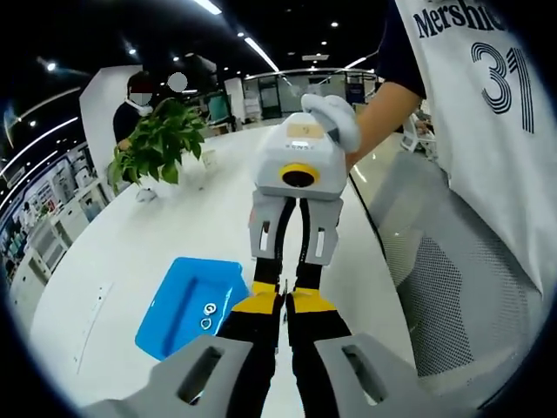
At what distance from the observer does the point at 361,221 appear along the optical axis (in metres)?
0.36

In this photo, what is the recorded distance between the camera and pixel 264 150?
120 millimetres

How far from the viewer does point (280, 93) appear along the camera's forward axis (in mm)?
5451

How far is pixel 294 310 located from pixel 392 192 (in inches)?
13.18

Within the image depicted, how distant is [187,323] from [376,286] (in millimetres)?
291

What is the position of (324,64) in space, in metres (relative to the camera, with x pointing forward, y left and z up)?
(4.610, -1.412, 4.877)

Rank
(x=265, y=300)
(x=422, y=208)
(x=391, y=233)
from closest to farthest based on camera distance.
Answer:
(x=265, y=300), (x=422, y=208), (x=391, y=233)

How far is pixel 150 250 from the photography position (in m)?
0.36

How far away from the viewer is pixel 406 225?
30.1 centimetres

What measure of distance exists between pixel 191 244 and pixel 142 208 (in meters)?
0.40

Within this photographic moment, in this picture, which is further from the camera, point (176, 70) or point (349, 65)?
point (349, 65)

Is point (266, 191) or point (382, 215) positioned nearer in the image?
point (266, 191)

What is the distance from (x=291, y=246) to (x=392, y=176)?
0.25 metres

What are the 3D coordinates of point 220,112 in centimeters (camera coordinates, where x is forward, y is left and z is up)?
(154.1, 59.8, 94.3)

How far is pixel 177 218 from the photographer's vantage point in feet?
1.53

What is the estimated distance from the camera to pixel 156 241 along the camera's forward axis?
38.9 cm

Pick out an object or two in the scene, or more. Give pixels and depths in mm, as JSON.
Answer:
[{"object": "potted plant", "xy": [157, 144], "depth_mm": 407}, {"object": "container", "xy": [187, 305], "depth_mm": 239}]

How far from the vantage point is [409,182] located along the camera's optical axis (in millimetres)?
282
